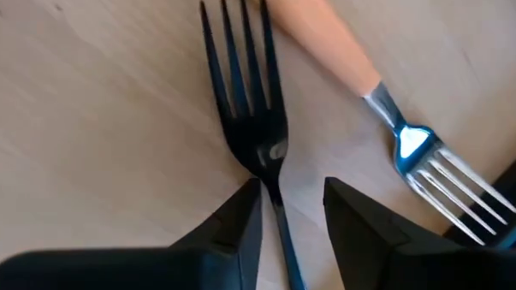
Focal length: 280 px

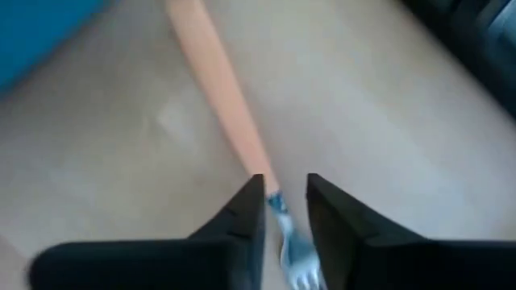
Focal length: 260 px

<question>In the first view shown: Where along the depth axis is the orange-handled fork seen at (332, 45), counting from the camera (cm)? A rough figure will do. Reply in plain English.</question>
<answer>The depth at the orange-handled fork seen at (332, 45) is 10 cm.</answer>
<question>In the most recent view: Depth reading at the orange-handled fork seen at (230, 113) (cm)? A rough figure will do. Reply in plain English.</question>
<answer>The picture puts the orange-handled fork seen at (230, 113) at a depth of 12 cm.</answer>
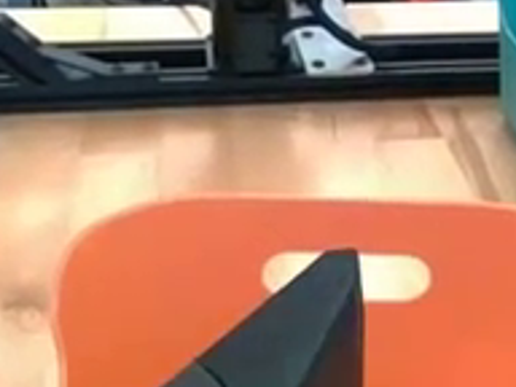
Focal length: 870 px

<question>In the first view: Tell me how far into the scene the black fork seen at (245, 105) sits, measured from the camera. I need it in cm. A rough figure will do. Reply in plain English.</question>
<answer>The distance from the camera to the black fork seen at (245, 105) comes out to 10 cm.</answer>
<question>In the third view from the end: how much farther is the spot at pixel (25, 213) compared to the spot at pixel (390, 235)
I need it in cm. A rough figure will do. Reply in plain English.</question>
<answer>The front-to-back separation from the spot at pixel (390, 235) back to the spot at pixel (25, 213) is 3 cm.</answer>
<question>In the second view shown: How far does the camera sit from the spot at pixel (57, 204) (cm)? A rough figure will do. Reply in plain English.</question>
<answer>The picture puts the spot at pixel (57, 204) at a depth of 13 cm.</answer>
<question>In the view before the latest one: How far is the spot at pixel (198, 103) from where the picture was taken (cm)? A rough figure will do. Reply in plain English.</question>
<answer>Seen from the camera, the spot at pixel (198, 103) lies at a depth of 14 cm.</answer>
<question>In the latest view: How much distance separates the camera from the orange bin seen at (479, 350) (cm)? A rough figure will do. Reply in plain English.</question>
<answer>The range from the camera to the orange bin seen at (479, 350) is 32 cm.</answer>
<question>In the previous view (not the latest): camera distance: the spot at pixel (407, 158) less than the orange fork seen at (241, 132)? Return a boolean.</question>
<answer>false</answer>
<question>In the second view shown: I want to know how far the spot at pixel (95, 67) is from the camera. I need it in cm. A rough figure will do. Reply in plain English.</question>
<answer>Along the camera's viewing axis, the spot at pixel (95, 67) is 13 cm out.</answer>
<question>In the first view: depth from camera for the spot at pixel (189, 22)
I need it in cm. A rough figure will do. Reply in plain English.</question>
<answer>The picture puts the spot at pixel (189, 22) at a depth of 9 cm.</answer>
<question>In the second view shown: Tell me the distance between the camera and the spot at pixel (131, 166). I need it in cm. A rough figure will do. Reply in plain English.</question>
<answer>The depth of the spot at pixel (131, 166) is 13 cm.</answer>
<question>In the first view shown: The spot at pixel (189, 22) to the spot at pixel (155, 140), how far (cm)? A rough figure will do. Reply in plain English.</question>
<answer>The estimated distance from the spot at pixel (155, 140) to the spot at pixel (189, 22) is 4 cm.</answer>
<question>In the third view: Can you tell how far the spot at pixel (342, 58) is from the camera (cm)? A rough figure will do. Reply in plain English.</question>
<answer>By my estimate, the spot at pixel (342, 58) is 63 cm from the camera.</answer>
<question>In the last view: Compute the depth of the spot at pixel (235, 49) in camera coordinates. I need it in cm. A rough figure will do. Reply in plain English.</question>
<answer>The distance from the camera to the spot at pixel (235, 49) comes out to 61 cm.</answer>
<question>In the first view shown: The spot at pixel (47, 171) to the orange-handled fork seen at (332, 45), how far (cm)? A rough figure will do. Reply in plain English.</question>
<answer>A straight line from the spot at pixel (47, 171) to the orange-handled fork seen at (332, 45) would be 10 cm long.</answer>
